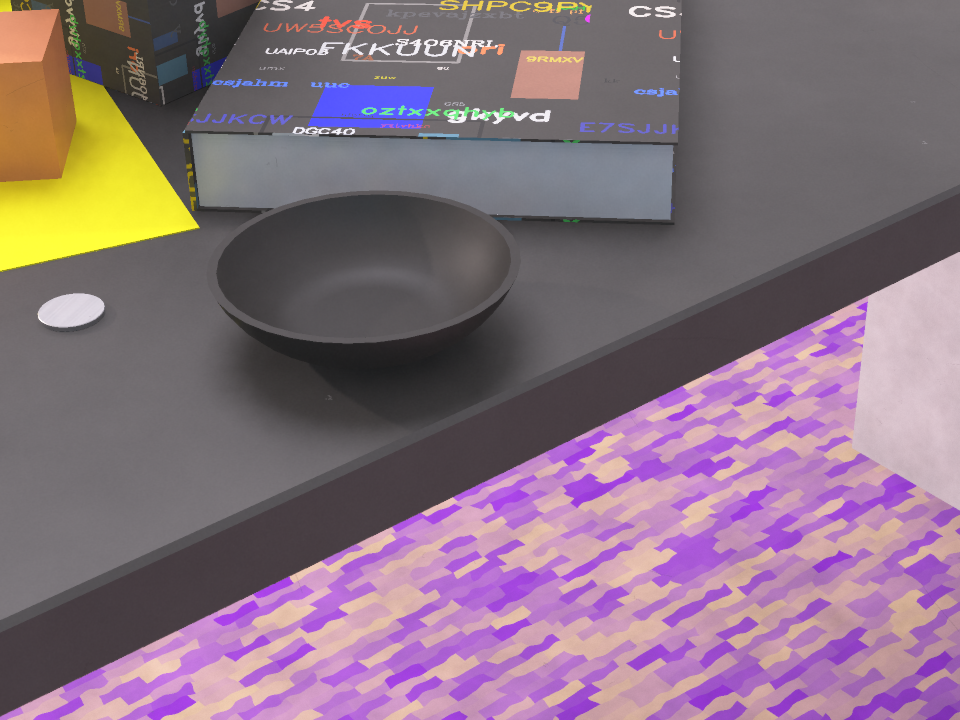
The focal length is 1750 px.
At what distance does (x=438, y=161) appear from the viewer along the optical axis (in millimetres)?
606

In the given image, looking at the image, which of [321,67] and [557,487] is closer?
[321,67]

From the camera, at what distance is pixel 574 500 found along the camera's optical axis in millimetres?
1629

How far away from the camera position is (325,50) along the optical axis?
0.666 m

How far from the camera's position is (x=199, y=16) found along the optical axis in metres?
0.700

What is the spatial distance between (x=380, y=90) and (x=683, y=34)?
17.8 cm

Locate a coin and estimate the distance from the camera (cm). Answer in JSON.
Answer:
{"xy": [71, 312], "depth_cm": 56.2}

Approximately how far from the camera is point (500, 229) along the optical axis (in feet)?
1.823

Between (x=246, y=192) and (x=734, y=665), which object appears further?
(x=734, y=665)

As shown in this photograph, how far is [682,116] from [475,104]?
10.2 cm

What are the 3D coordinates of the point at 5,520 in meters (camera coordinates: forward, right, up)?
(0.473, -0.128, -0.043)

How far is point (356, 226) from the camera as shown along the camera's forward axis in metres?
0.579

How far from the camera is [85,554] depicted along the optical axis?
459mm

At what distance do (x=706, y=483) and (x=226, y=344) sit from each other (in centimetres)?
114.5

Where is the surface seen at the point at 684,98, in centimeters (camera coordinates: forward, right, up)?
(69.8, 8.1, 10.4)

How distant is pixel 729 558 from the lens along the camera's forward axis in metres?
1.552

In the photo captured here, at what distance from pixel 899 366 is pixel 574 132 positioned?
41.89 inches
